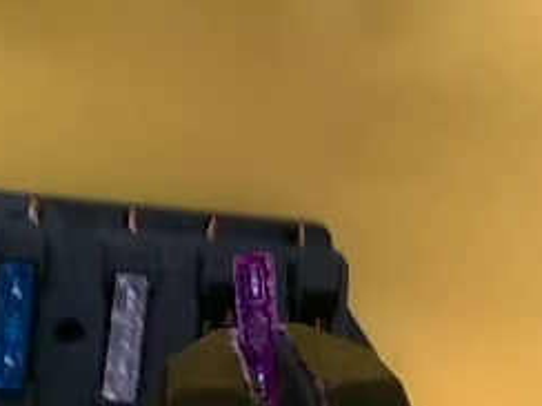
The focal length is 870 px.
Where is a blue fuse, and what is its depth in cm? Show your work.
Location: (16, 282)
Endpoints: (4, 391), (20, 259)
Apparent span = sqrt((20 - 4)^2 + (391 - 259)^2) = 133 px
Physical span ≈ 2.0 cm
Depth = focal length * physical span / apparent span = 870 * 2.0 / 133 = 13.1 cm
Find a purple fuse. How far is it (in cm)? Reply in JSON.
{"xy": [254, 271], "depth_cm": 10.7}
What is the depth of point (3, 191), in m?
0.14
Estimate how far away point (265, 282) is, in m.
0.11
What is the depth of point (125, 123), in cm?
15.5
